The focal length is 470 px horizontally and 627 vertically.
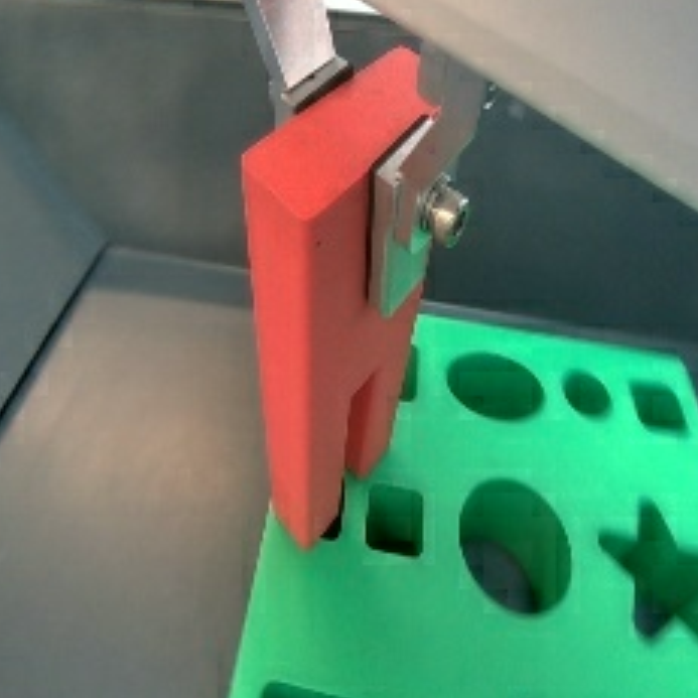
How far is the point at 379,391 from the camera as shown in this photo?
7.57 inches

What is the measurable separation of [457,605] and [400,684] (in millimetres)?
37

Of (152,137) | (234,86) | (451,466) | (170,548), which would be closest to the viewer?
(451,466)

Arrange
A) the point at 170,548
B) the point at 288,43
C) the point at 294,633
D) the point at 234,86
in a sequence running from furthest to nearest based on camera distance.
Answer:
the point at 234,86 → the point at 170,548 → the point at 294,633 → the point at 288,43

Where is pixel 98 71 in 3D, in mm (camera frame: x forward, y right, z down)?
(338, -185, -154)

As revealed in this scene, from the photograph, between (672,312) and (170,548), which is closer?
(170,548)

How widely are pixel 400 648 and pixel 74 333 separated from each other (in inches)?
11.53

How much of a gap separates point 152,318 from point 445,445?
0.778 ft

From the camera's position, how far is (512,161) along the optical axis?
0.335 meters

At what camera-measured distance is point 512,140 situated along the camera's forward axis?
0.329m

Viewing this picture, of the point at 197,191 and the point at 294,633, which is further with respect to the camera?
the point at 197,191

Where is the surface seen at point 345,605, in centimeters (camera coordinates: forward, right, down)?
(20.7, -0.1, 8.5)

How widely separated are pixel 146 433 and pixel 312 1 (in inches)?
9.86

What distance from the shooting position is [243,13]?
1.020ft

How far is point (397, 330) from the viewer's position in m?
0.174

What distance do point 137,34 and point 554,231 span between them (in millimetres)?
318

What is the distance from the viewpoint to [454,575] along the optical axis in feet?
0.711

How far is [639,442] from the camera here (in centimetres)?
26.0

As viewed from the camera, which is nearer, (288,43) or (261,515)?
(288,43)

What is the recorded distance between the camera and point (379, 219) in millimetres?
122

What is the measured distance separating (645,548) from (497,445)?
0.277 feet

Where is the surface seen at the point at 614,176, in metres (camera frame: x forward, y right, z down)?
(0.332, 0.184, -0.090)

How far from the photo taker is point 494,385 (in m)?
0.303
